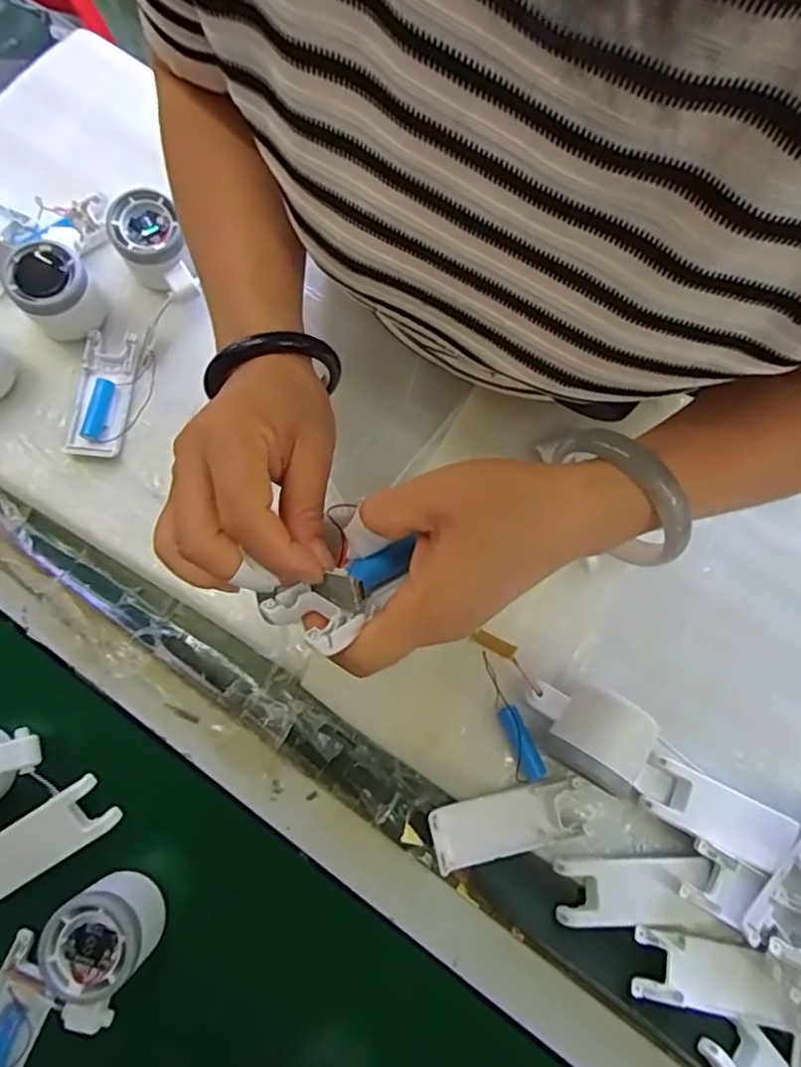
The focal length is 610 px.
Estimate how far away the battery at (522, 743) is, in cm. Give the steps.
Endpoints: (503, 705), (536, 781)
Physical size: about 5.7 cm
Apparent size = sqrt((536 - 503)^2 + (781 - 705)^2) = 83 px
Distance = focal length * physical size / apparent size = 610 * 5.7 / 83 = 41.9 cm
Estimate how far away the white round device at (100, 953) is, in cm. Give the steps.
Endpoints: (152, 880), (64, 1028)
Physical size: about 10.9 cm
Apparent size = sqrt((152 - 64)^2 + (1028 - 880)^2) = 172 px
Distance = focal length * physical size / apparent size = 610 * 10.9 / 172 = 38.7 cm
